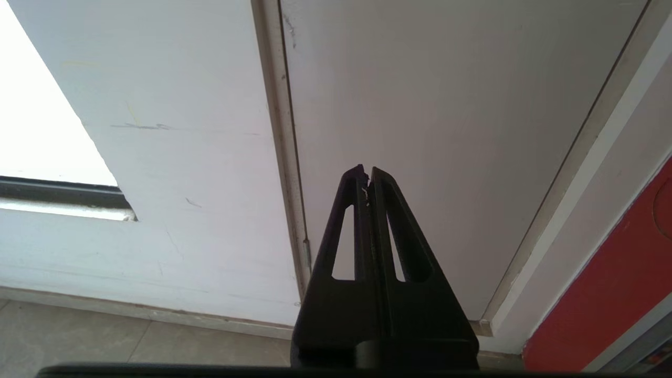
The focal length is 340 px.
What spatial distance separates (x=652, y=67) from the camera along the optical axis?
0.475 metres

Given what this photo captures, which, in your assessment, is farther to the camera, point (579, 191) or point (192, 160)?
point (192, 160)

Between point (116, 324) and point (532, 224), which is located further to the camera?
point (116, 324)

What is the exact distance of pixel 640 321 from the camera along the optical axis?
21.96 inches

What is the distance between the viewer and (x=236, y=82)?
0.577 m

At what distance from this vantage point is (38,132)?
811 mm

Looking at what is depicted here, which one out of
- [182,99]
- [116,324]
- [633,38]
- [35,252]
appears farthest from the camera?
[116,324]

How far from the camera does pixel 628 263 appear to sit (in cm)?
59.2

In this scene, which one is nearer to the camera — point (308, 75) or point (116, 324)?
point (308, 75)

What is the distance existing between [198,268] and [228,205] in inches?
11.69

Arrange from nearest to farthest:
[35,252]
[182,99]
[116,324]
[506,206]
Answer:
1. [182,99]
2. [506,206]
3. [35,252]
4. [116,324]

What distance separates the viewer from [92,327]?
116.9 centimetres

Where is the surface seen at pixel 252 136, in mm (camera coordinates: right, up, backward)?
(-156, 107, -641)

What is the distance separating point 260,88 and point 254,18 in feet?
0.359

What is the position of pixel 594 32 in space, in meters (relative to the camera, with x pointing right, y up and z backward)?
(0.364, 0.226, -0.478)

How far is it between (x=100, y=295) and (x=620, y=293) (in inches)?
56.26

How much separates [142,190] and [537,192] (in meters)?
0.844

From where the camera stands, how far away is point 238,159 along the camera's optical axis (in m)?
0.682

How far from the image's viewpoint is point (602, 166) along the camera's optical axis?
56.8 centimetres

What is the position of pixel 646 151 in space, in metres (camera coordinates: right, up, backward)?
(0.493, 0.067, -0.539)

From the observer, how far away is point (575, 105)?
546mm

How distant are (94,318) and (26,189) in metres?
0.527

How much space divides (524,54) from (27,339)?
1621mm
